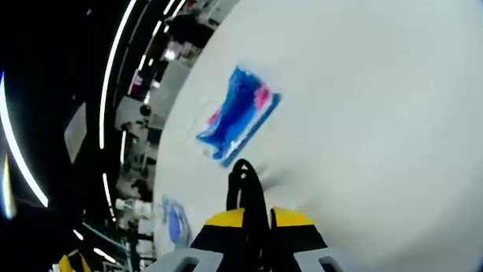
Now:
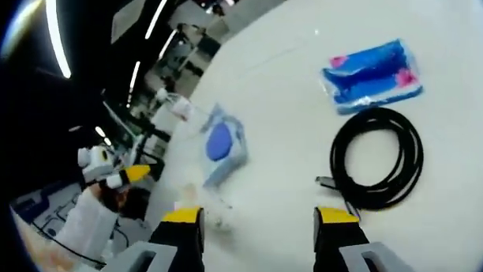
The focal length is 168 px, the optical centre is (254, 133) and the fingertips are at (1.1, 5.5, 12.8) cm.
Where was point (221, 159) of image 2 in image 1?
[178, 240]
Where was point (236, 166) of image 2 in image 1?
[186, 242]
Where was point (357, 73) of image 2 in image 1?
[220, 123]
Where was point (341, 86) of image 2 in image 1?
[218, 141]
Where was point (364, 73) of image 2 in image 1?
[226, 118]
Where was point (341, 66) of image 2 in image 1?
[216, 121]
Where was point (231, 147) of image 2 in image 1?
[180, 229]
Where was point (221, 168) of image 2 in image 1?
[177, 248]
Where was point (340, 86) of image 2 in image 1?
[217, 142]
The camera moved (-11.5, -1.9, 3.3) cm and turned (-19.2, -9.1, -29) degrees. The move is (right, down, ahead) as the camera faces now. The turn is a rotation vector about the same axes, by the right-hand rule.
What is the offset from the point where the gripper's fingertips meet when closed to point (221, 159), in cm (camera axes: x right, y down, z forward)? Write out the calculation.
Same point in image 1: (178, 240)
Lens distortion: too large to triangulate
Depth by eye ≈ 33.4 cm
Right of the camera = (x - centre x) · depth / focal length = (221 - 254) · 33.4 / 168 = -6.6 cm
Down from the camera = (y - centre y) · depth / focal length = (159 - 133) · 33.4 / 168 = 5.2 cm
Offset = (right, down, depth) - fingertips = (-6.6, 5.2, 33.4) - (1.1, 5.5, 12.8) = (-7.7, -0.3, 20.6) cm
Between the fingers? no
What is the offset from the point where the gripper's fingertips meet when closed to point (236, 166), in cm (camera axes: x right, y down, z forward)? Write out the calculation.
Same point in image 1: (186, 242)
Lens distortion: too large to triangulate
Depth by eye ≈ 29.8 cm
Right of the camera ≈ -3.3 cm
Down from the camera ≈ 6.0 cm
Offset = (right, down, depth) - fingertips = (-3.3, 6.0, 29.8) - (1.1, 5.5, 12.8) = (-4.4, 0.5, 17.0) cm
Between the fingers? no
